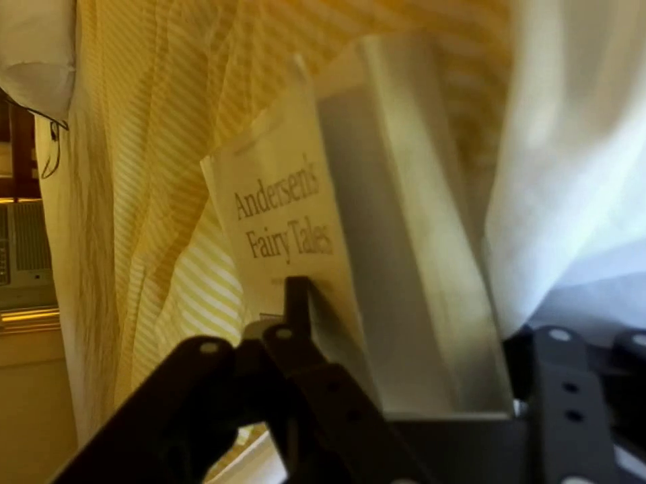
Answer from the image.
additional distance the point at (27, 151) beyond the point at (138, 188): 1.37 m
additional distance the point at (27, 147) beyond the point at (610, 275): 1.72 m
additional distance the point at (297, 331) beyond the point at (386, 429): 0.04 m
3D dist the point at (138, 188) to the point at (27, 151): 1.70 m
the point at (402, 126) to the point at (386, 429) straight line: 0.08 m
